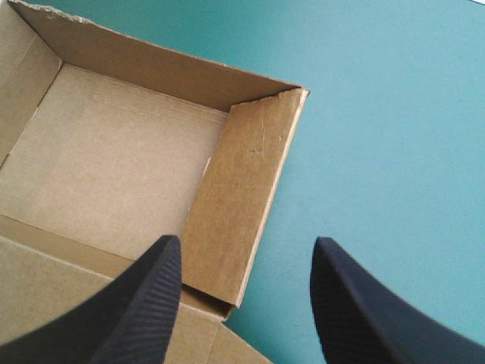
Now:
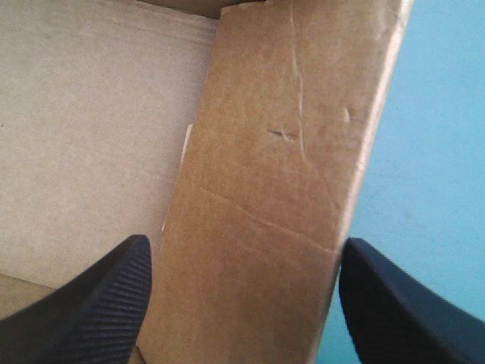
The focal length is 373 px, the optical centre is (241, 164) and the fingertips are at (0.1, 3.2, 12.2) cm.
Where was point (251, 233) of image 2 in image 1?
[237, 193]
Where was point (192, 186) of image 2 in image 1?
[209, 184]
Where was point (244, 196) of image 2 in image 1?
[235, 180]
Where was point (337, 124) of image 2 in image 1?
[276, 142]
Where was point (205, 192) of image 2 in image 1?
[216, 185]
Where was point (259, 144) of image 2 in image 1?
[245, 157]
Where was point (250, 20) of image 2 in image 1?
[244, 109]
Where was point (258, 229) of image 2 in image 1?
[241, 190]
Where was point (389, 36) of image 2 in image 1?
[296, 110]
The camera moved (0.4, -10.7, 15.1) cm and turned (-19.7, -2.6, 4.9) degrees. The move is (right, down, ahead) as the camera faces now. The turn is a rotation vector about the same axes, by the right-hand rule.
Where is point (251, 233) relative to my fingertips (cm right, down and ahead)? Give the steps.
In image 1: (237, 193)
Lens distortion: small
Corrected for the turn = (237, 193) rotated by (19.7, 2.6, -4.9) degrees = (251, 62)
Disparity in y = 62 - 233 = -171 px
Pixels from centre = 62 - 164 = -102 px
Depth = (focal length * move down - pixels from centre * move ahead) / disparity = (373 * (-10.7) - (-102) * 15.1) / (-171) = (-3991.1 - (-1540.2)) / (-171) = -2450.9 / (-171) = 14.3 cm
Right of the camera = (x - centre x) * depth / focal length = (251 - 241) * 14.3 / 373 = 0.4 cm
Down from the camera = (y - centre y) * depth / focal length = (233 - 164) * 14.3 / 373 = 2.6 cm
Offset = (right, down, depth) - fingertips = (0.4, 2.6, 14.3) - (0.1, 3.2, 12.2) = (0.3, -0.6, 2.1) cm
Between the fingers? no
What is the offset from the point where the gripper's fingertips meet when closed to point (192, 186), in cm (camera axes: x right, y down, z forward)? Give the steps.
In image 1: (209, 184)
Lens distortion: small
Corrected for the turn = (209, 184) rotated by (19.7, 2.6, -4.9) degrees = (221, 55)
Disparity in y = 55 - 186 = -131 px
Pixels from centre = 55 - 164 = -109 px
Depth = (focal length * move down - pixels from centre * move ahead) / disparity = (373 * (-10.7) - (-109) * 15.1) / (-131) = (-3991.1 - (-1645.9)) / (-131) = -2345.2 / (-131) = 17.9 cm
Right of the camera = (x - centre x) * depth / focal length = (192 - 241) * 17.9 / 373 = -2.4 cm
Down from the camera = (y - centre y) * depth / focal length = (186 - 164) * 17.9 / 373 = 1.1 cm
Offset = (right, down, depth) - fingertips = (-2.4, 1.1, 17.9) - (0.1, 3.2, 12.2) = (-2.5, -2.1, 5.7) cm
Between the fingers? no
